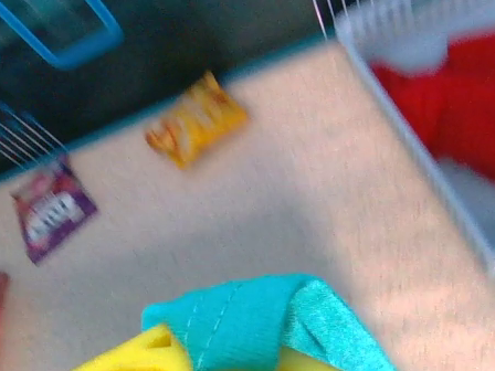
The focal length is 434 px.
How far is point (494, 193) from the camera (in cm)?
43.1
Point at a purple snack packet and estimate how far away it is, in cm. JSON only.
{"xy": [51, 210], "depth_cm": 69.9}
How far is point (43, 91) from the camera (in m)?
0.71
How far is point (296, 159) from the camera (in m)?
0.56
